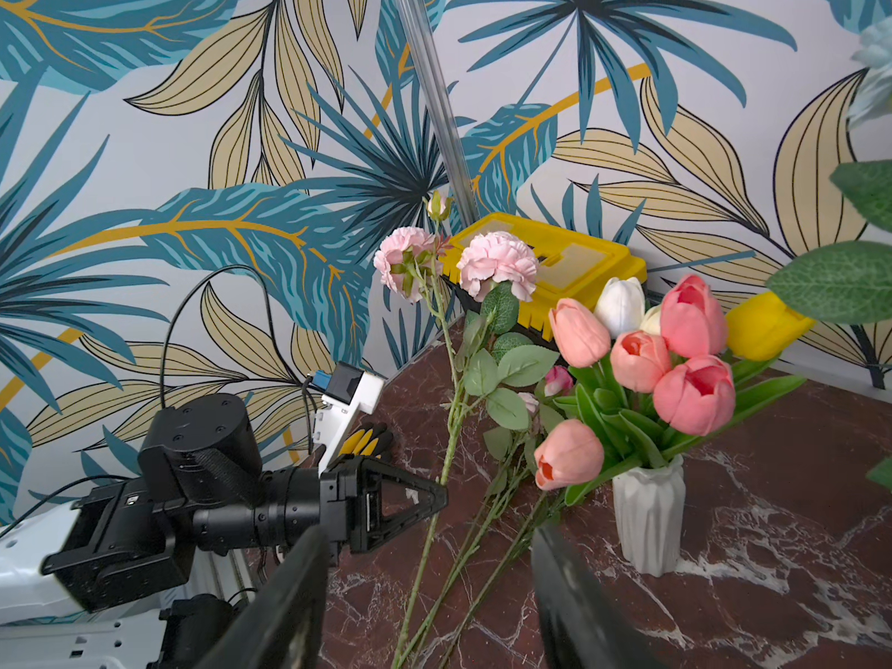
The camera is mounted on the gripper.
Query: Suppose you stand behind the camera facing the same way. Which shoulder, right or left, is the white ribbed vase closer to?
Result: right
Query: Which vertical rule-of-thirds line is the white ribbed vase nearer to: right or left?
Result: right
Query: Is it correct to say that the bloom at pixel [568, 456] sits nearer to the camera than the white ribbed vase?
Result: yes
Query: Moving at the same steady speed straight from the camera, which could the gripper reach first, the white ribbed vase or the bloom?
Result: the bloom
